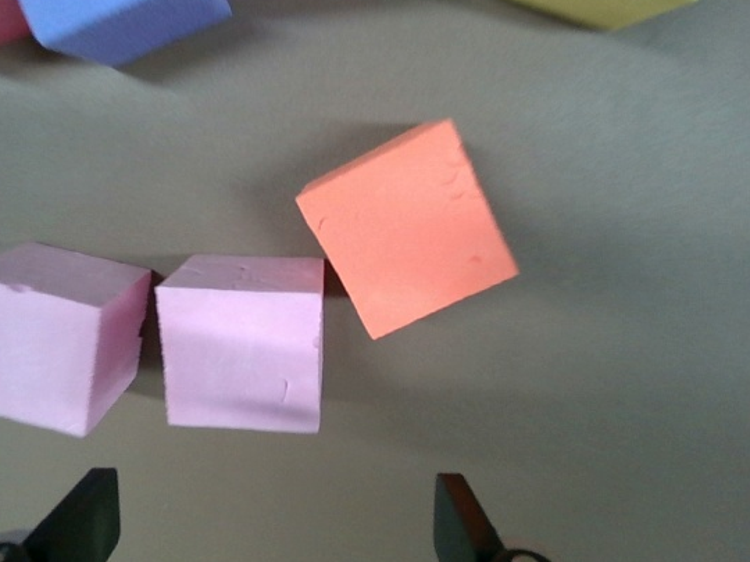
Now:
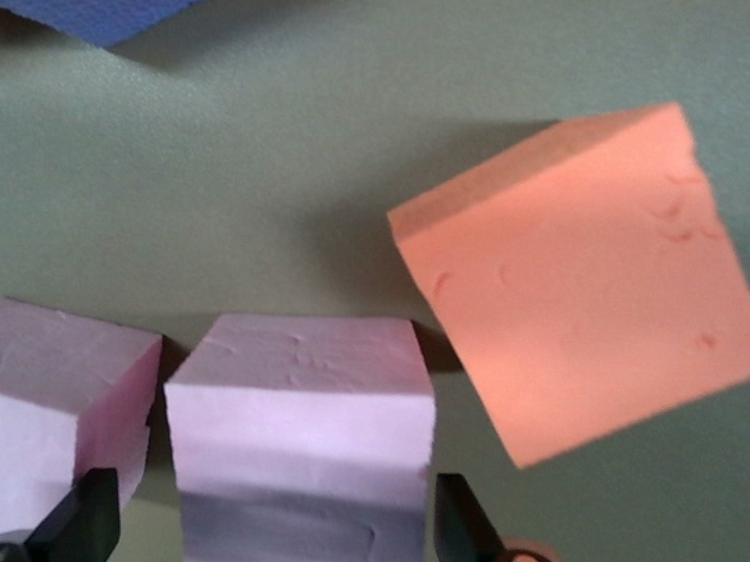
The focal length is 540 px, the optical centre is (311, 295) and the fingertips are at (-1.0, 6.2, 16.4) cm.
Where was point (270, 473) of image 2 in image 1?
[222, 344]
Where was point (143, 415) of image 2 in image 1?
[138, 324]
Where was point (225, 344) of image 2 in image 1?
[195, 269]
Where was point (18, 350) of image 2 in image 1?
[55, 273]
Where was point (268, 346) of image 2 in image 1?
[223, 270]
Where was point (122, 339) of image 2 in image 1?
[124, 270]
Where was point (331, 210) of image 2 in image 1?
[269, 182]
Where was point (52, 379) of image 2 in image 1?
[80, 289]
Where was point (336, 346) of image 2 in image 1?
[268, 271]
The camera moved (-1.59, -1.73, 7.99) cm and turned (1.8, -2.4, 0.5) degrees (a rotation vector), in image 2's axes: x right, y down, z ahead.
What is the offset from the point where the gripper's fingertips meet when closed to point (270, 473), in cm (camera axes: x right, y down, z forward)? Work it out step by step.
Match in image 1: (222, 344)
Lens distortion: small
Corrected for the turn = (222, 344) rotated by (-1.8, 2.4, -0.5) degrees = (245, 361)
Shift in y = 361 - 473 = -112 px
Pixels from centre = 361 - 295 = 66 px
Depth = (focal length · move down - pixels from centre · move ahead) / shift = (540 · (-1.73) - 66 · 7.99) / (-112) = (-934.2 - 527.34) / (-112) = -1461.54 / (-112) = 13.0 cm
Right of the camera = (x - centre x) · depth / focal length = (270 - 311) · 13.0 / 540 = -1.0 cm
Down from the camera = (y - centre y) · depth / focal length = (473 - 295) · 13.0 / 540 = 4.3 cm
From the fingertips = (right, down, depth) - fingertips = (-1.0, 4.3, 13.0) - (-1.0, 6.2, 16.4) = (0.0, -1.9, -3.4) cm
Between the fingers? no
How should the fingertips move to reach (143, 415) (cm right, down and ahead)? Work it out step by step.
Match in image 1: (138, 324)
Lens distortion: small
Corrected for the turn = (138, 324) rotated by (-1.8, 2.4, -0.5) degrees = (163, 342)
Shift in y = 342 - 415 = -73 px
Pixels from centre = 342 - 295 = 47 px
Depth = (focal length · move down - pixels from centre · move ahead) / shift = (540 · (-1.73) - 47 · 7.99) / (-73) = (-934.2 - 375.53) / (-73) = -1309.73 / (-73) = 17.9 cm
Right of the camera = (x - centre x) · depth / focal length = (143 - 311) · 17.9 / 540 = -5.6 cm
Down from the camera = (y - centre y) · depth / focal length = (415 - 295) · 17.9 / 540 = 4.0 cm
From the fingertips = (right, down, depth) - fingertips = (-5.6, 4.0, 17.9) - (-1.0, 6.2, 16.4) = (-4.6, -2.2, 1.5) cm
Between the fingers? no
